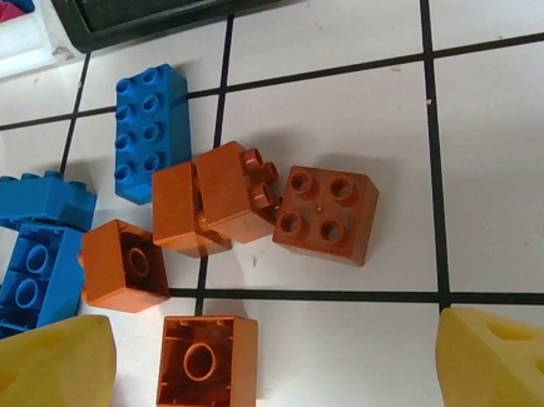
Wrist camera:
### If this photo were flipped horizontally, left to right, would the orange brick @ x=327, y=211 be on the right or left side of the blue lego @ x=152, y=114?
Left

### From the camera's view, the space between the orange brick @ x=327, y=211 and the blue brick @ x=13, y=202 lies on which side of the blue brick @ x=13, y=202, right or left?
Right

### From the camera's view, is the claim 'the blue lego @ x=152, y=114 is not right of the blue brick @ x=13, y=202' mistaken?
Yes

### A caption banner slides in from one edge of the photo. From which edge, bottom or top, must it come to cover the blue lego @ x=152, y=114 before the blue brick @ x=13, y=202?
Top

